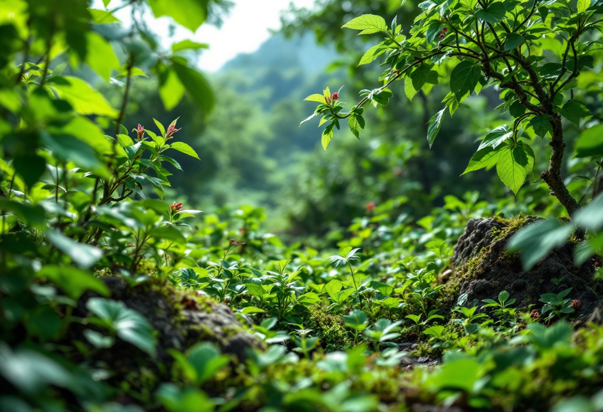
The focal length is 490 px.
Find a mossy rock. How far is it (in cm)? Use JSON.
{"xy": [169, 331], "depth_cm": 71.9}
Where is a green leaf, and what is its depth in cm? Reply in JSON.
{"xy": [124, 323], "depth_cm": 60.7}
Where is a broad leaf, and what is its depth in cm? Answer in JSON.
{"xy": [81, 96], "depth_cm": 69.0}
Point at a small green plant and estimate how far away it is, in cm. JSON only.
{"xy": [348, 259], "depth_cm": 104.9}
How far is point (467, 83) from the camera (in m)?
0.91
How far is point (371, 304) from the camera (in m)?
1.07
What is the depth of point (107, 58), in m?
0.63
